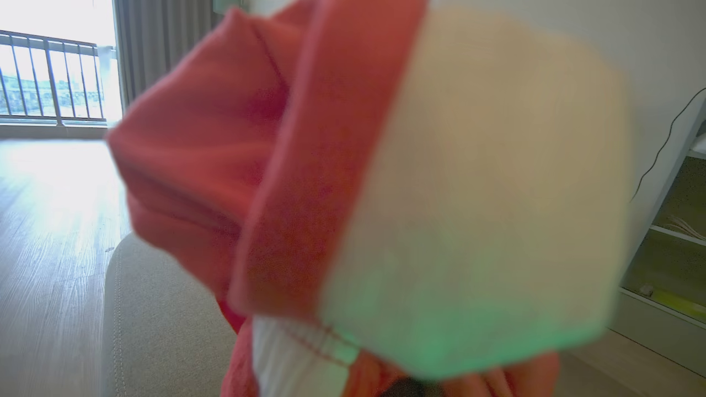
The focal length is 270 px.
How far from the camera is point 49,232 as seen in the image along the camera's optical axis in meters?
1.086

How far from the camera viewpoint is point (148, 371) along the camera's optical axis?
26.9cm

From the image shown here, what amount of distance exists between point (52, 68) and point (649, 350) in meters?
4.588

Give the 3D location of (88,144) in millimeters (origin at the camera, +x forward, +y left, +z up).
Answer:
(2497, 2481, 529)

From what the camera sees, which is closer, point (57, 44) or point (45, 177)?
point (45, 177)

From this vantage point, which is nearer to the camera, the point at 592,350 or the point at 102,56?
the point at 592,350

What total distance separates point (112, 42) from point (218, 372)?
388.3 centimetres

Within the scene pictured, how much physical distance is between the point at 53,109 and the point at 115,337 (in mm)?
3705

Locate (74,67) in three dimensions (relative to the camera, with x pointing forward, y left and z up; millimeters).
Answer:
(2615, 2788, 1337)

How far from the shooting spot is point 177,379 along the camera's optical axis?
261 millimetres

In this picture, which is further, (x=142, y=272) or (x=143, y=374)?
(x=142, y=272)

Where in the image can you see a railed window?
(50, 78)

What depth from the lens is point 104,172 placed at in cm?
182.4

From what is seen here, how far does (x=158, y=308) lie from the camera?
33.8 cm

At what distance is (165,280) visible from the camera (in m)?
0.383

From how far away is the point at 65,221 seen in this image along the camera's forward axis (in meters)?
1.183

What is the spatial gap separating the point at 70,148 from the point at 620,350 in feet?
12.349

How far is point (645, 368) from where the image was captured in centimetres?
77.0
